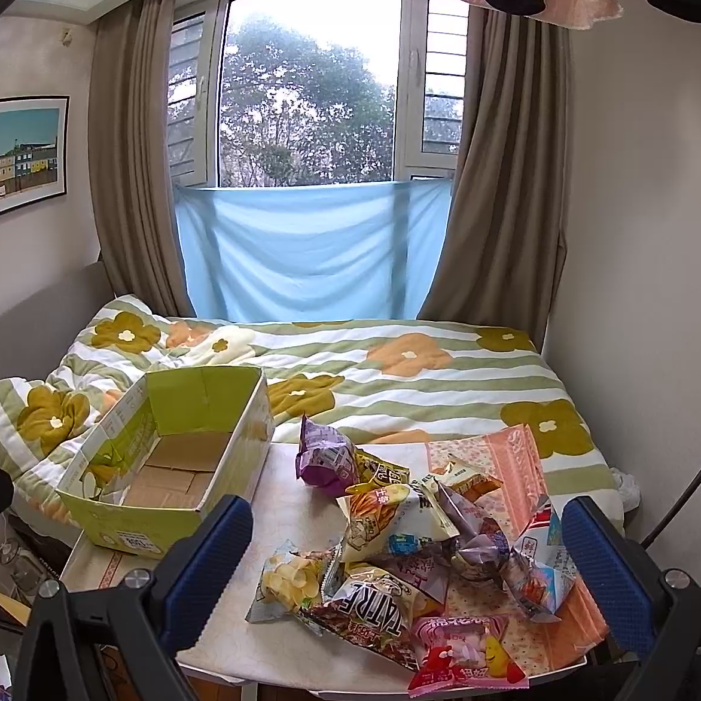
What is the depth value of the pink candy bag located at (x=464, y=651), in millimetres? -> 243
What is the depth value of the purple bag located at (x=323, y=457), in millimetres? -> 415
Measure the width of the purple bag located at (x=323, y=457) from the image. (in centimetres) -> 7.6
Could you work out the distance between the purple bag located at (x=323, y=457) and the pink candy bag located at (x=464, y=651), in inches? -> 10.3
